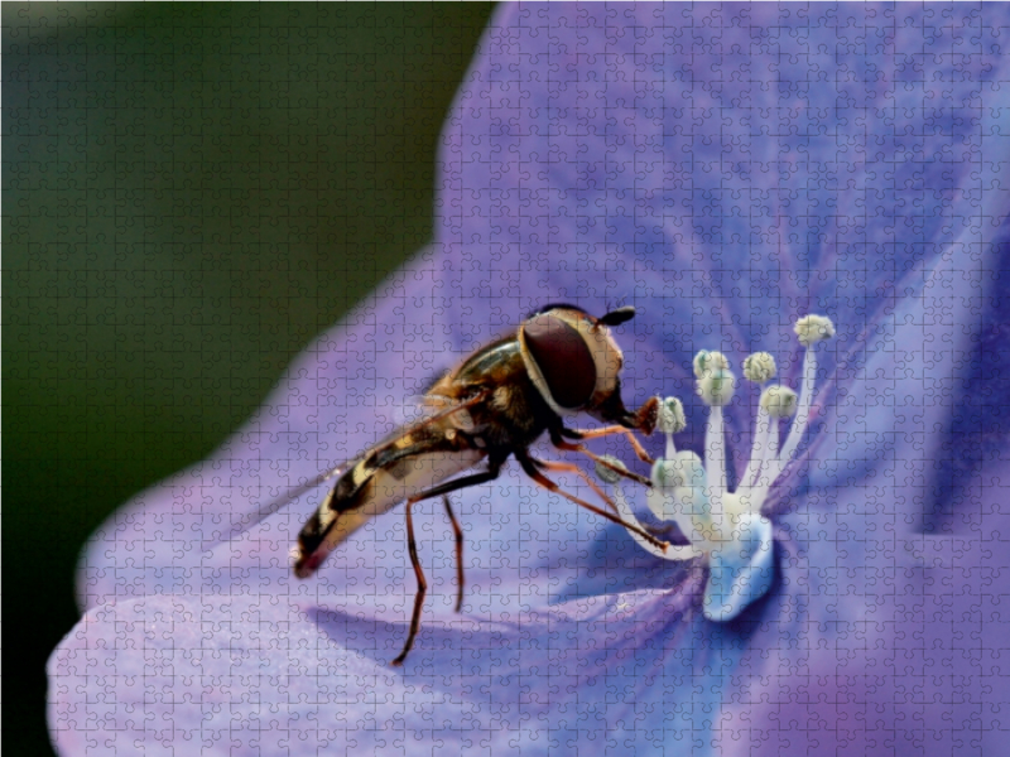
Along whichever side is longest, how long is the hoverfly at pixel (491,433)? Tell me briefly. Approximately 1.0 centimetres.
Distance of the hoverfly at pixel (491,433) from the lens? Tell me briefly. Its depth is about 6.1 centimetres.
